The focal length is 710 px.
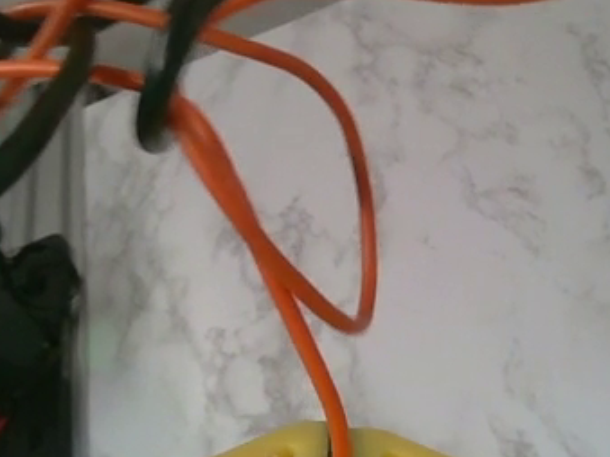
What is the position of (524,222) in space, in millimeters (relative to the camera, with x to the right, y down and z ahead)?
(124, -4, 398)

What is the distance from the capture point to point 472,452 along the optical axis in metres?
0.330

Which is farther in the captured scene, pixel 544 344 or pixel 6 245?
pixel 6 245

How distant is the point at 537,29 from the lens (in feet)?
1.618

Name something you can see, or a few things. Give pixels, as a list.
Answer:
- orange cable (337, 425)

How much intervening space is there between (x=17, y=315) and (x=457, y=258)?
9.73 inches

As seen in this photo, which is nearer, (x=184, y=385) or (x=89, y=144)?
(x=184, y=385)

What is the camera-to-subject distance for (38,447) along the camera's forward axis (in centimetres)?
40.1

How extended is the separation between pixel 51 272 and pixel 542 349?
31.2 centimetres

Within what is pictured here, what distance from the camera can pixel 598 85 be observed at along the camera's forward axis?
44.3cm

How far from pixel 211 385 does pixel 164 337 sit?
0.166ft

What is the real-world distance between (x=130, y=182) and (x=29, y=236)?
83mm

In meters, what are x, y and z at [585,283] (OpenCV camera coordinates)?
(0.145, 0.028, 0.363)

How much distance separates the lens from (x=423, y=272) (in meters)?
0.399

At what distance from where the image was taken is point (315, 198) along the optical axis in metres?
0.461

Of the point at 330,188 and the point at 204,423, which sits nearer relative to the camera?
the point at 204,423

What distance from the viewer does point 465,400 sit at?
34.6 centimetres

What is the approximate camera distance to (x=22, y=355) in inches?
15.84
